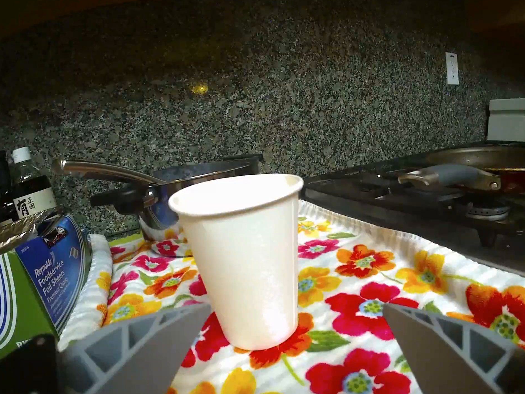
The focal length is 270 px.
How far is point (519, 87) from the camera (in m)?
1.121
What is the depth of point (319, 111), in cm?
67.7
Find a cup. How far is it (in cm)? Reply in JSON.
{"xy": [244, 261], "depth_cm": 14.8}
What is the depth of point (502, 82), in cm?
103.6
